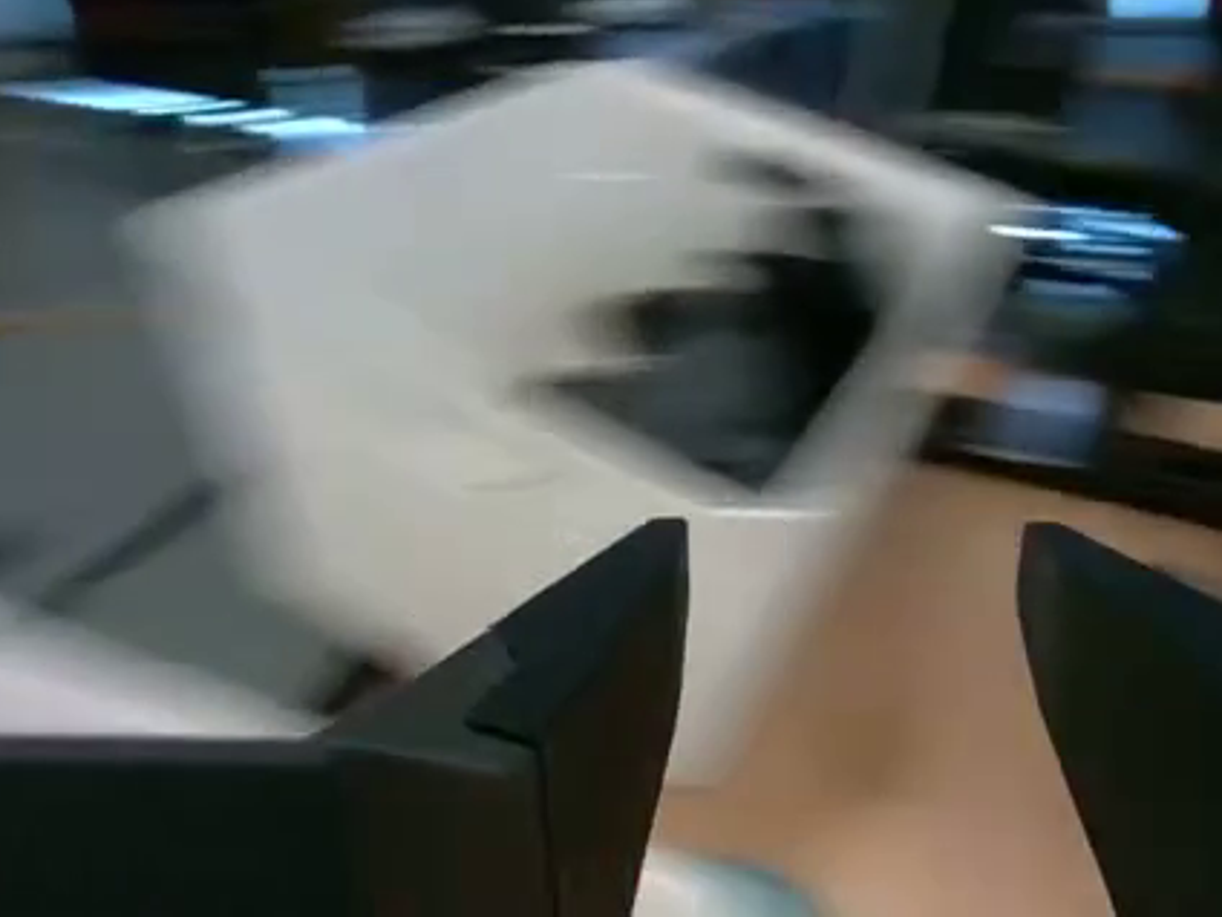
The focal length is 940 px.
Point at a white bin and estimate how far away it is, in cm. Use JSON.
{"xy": [376, 278], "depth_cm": 48.5}
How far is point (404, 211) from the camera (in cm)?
49.3
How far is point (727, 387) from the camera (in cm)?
53.1
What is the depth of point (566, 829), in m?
0.064
